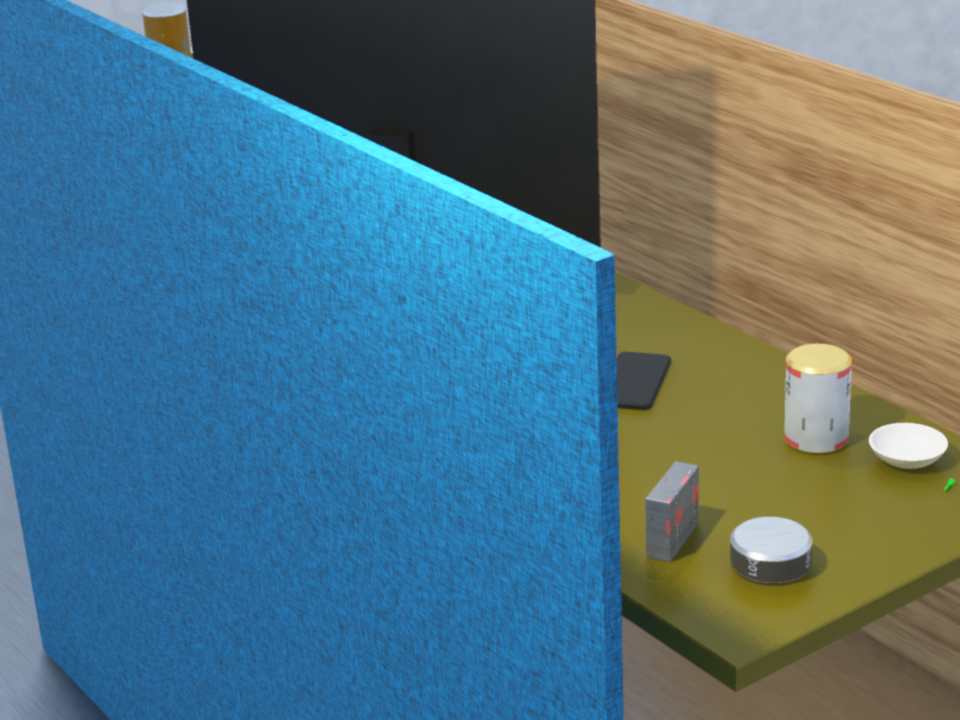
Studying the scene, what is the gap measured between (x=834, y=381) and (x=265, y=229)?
66.6 cm

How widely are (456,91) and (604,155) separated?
0.88 meters

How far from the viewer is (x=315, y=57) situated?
8.221ft

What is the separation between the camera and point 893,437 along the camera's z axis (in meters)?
2.29

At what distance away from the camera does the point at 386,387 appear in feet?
6.46

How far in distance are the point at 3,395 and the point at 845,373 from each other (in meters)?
1.35

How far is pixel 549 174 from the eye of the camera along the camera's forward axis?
249.1cm

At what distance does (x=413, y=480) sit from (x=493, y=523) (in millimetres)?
137

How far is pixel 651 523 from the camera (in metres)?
2.08

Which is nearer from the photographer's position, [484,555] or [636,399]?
[484,555]

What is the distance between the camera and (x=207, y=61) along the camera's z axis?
100.37 inches

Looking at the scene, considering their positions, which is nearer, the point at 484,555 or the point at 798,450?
the point at 484,555

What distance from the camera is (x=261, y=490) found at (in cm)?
229.6

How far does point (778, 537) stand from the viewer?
2.06m

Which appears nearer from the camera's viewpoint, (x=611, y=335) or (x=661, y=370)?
(x=611, y=335)

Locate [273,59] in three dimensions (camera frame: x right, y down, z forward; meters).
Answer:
(-0.263, -0.383, 2.523)

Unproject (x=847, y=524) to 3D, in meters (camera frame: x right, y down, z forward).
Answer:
(0.398, 0.178, 2.142)
